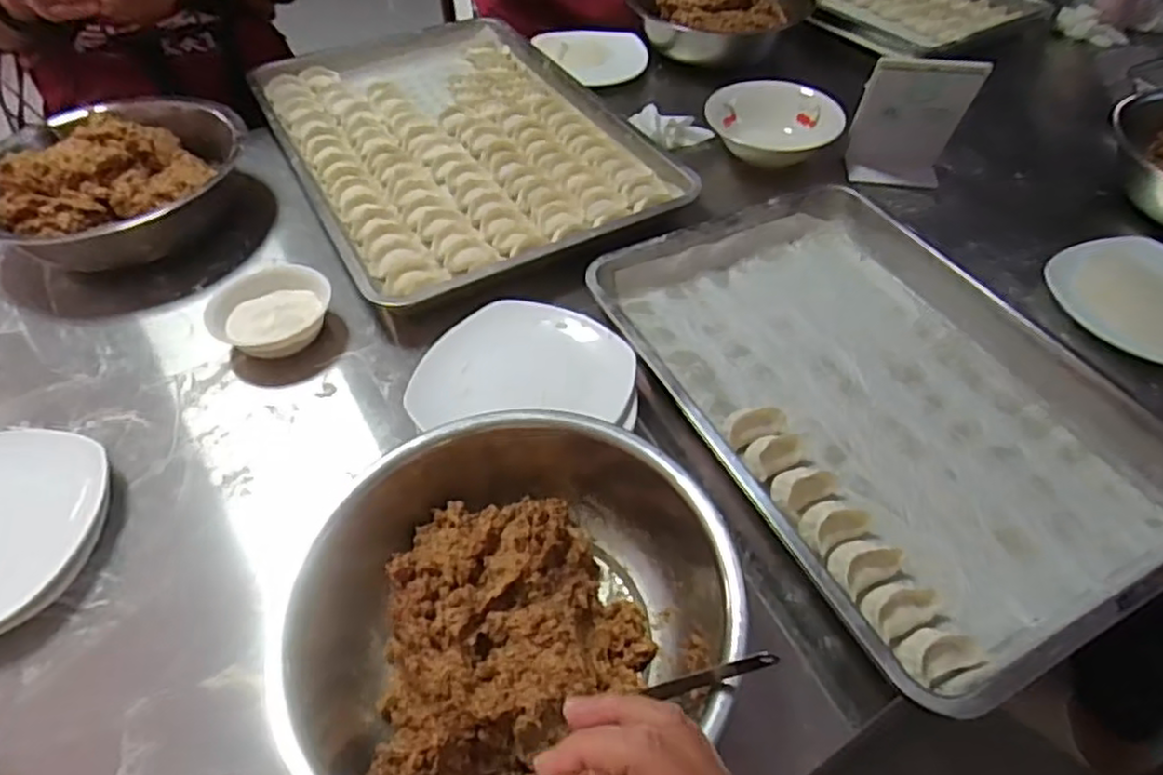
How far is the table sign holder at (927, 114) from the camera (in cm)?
84.0
